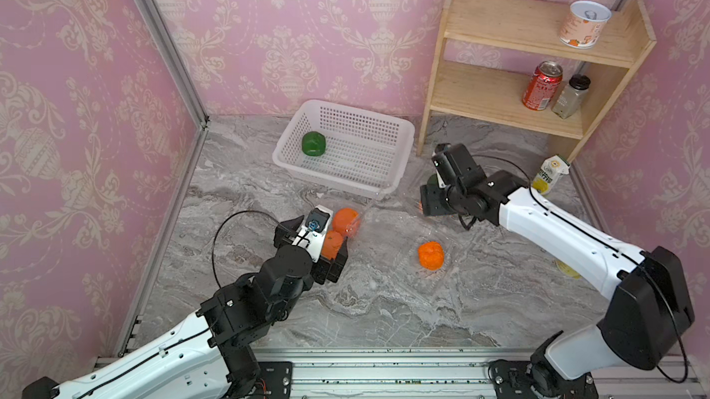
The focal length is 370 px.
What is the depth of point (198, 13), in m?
0.980
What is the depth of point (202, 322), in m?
0.515
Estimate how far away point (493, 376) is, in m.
0.755
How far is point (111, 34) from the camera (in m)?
0.832
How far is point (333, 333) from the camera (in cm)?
81.7
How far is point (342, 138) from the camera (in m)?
1.160
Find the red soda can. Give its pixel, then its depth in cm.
(540, 88), 88.5 cm
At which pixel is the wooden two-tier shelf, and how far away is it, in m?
(531, 28), 0.802 m
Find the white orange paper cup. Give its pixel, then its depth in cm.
(583, 28), 72.4 cm
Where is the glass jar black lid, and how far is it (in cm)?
(568, 106), 89.8 cm
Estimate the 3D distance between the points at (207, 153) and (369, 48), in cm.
58.2
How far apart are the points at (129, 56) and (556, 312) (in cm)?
116.9
